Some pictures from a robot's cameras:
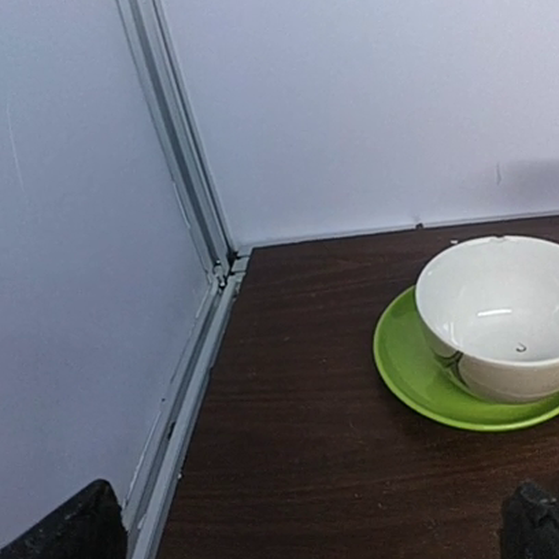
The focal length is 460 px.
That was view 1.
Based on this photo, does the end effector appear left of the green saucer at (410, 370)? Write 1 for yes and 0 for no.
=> 1
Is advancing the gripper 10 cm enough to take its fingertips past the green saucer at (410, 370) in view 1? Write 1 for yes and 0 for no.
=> 0
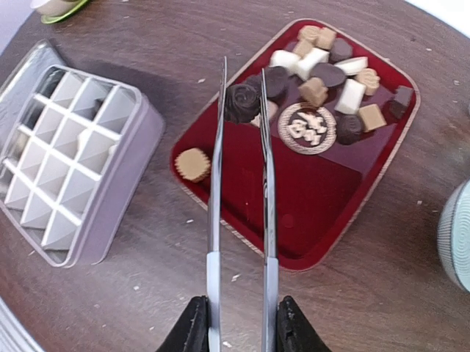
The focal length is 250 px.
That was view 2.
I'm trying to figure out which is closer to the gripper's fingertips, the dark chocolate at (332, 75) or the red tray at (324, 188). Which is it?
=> The red tray
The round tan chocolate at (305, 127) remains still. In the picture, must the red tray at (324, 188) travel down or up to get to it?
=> Up
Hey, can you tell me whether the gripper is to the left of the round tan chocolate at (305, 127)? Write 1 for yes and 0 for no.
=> 1
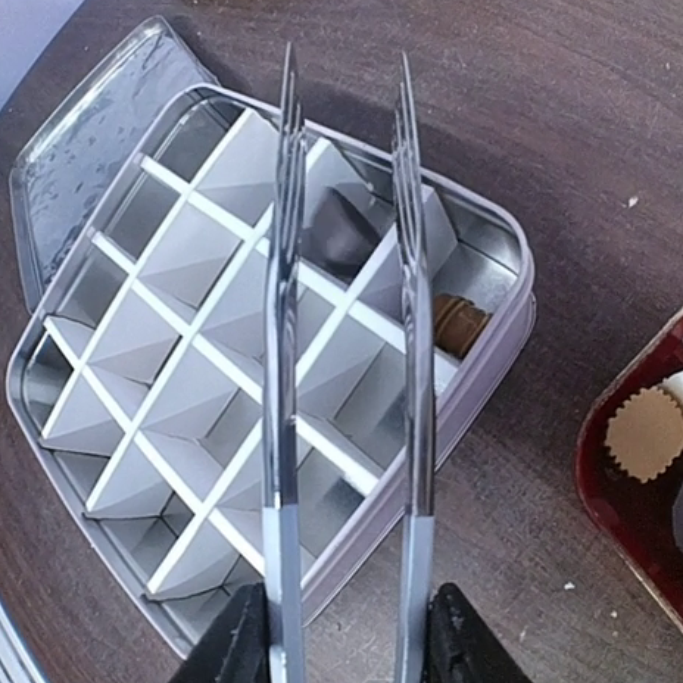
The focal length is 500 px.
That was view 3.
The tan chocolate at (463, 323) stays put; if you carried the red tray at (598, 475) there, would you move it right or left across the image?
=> Left
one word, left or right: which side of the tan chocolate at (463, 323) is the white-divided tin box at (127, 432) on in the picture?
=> Left
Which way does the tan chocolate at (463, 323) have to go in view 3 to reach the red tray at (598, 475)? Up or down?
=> Down
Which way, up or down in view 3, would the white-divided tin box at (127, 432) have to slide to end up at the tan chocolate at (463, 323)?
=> Up
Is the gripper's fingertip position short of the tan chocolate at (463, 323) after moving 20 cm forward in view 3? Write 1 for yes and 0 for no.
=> 0
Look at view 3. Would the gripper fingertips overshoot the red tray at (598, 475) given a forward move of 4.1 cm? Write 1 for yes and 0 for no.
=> 0
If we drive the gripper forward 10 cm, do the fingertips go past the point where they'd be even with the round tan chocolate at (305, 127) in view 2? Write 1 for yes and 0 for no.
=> 0
